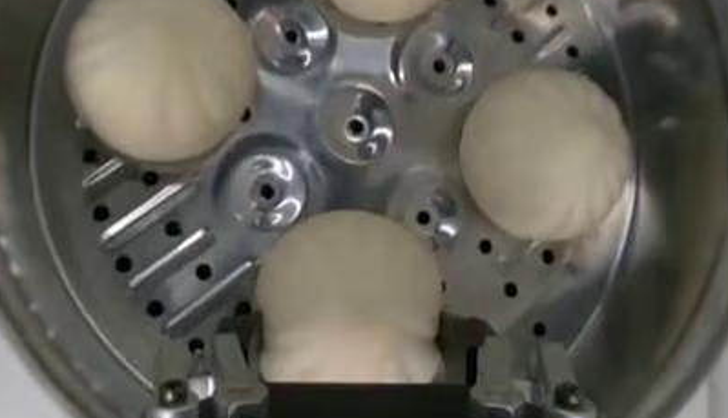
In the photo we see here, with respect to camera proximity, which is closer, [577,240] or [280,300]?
[280,300]

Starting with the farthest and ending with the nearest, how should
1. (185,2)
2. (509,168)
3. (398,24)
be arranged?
(398,24)
(509,168)
(185,2)

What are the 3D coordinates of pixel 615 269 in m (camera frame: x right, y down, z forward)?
(0.107, 0.025, 0.264)

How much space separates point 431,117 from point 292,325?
0.115m

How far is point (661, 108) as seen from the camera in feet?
0.840

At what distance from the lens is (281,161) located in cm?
26.2

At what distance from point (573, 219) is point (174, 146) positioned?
0.533 feet

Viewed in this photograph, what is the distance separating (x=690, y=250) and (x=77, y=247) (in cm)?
24.1

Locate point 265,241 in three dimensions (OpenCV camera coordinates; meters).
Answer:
(-0.043, 0.014, 0.259)

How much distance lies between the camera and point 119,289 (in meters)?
0.244

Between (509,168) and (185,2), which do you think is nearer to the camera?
(185,2)

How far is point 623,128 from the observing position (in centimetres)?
25.0

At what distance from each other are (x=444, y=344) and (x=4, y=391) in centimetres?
29.2

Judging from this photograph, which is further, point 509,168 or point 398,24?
point 398,24

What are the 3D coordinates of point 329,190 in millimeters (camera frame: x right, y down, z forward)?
(-16, -8, 265)

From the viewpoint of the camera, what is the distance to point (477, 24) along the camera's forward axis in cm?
28.7

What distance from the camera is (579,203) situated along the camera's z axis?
24.5cm

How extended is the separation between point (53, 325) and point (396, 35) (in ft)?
0.635

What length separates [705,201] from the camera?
0.233 metres

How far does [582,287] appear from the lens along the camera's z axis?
0.267 metres

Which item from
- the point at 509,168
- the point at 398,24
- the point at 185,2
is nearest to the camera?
the point at 185,2

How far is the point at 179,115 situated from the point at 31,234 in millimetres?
73

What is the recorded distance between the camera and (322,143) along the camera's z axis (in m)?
0.266
